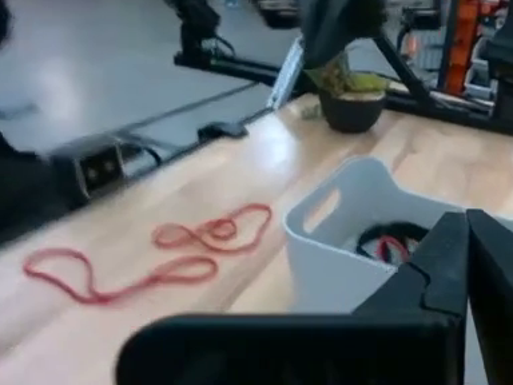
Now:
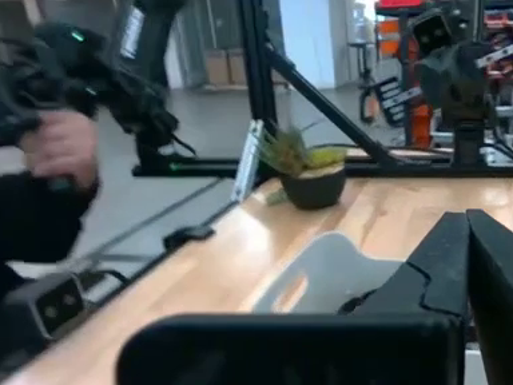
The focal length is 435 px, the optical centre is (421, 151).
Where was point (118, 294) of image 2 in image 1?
[151, 173]
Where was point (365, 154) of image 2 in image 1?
[405, 89]
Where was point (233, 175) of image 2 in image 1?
[270, 82]
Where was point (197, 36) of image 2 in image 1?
out of view
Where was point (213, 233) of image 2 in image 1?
[246, 134]
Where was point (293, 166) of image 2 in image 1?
[334, 85]
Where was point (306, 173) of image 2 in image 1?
[347, 95]
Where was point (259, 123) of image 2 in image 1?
[305, 36]
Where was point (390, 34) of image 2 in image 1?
out of view
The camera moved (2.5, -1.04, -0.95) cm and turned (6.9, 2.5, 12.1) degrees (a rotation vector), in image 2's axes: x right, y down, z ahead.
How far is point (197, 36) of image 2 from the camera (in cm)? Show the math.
Match in image 1: out of view, so can't triangulate
Estimated depth ~ 465.6 cm
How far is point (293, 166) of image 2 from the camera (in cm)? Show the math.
Match in image 1: (334, 85)
Lens distortion: small
With the camera's turn undone = (334, 85) rotated by (-6.9, -2.5, -12.1) degrees = (309, 159)
Disparity in x = 309 - 293 = 16 px
Pixels from centre = 309 - 421 = -112 px
Depth = (focal length * move right - pixels from centre * move ahead) / disparity = (435 * 2.5 - (-112) * (-0.95)) / 16 = (1087.5 - 106.4) / 16 = 981.1 / 16 = 61.3 cm
